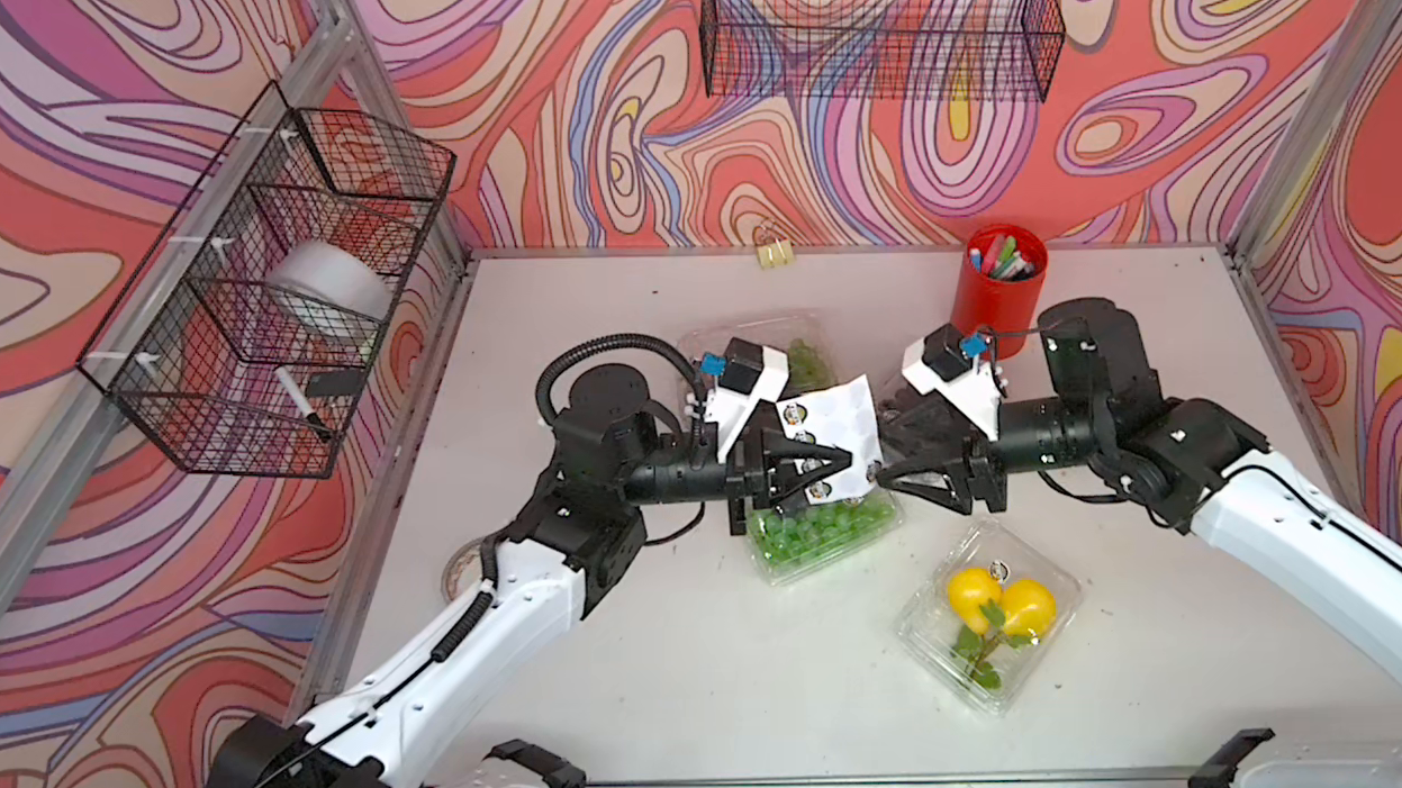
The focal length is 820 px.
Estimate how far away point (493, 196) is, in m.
1.185
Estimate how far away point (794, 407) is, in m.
0.644
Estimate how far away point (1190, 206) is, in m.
1.225
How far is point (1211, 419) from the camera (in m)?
0.573
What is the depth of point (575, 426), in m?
0.575
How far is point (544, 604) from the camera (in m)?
0.539
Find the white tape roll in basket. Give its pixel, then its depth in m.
(335, 277), 0.752 m
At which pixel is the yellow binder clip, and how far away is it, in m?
(775, 253), 1.203 m
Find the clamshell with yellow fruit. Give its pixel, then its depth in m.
(993, 614), 0.826 m
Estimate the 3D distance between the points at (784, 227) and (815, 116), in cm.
20.1
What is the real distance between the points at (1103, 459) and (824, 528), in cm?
38.7
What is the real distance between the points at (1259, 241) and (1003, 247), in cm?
45.5
